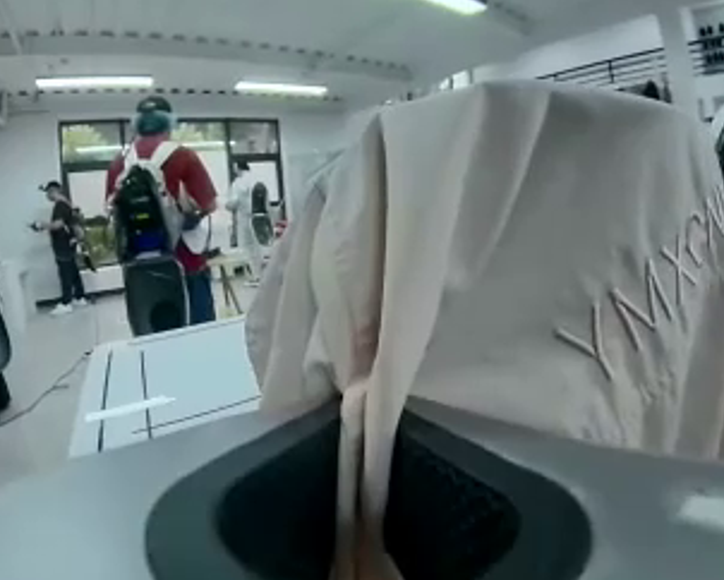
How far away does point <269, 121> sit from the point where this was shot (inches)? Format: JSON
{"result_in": 172.2}

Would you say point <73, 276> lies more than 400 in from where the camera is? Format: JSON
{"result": false}

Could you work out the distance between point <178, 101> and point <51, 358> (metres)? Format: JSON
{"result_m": 3.204}

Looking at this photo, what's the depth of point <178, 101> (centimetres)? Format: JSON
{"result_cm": 378.0}

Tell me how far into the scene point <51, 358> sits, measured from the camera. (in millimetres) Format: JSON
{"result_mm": 2630}

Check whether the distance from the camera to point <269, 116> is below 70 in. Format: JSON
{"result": false}

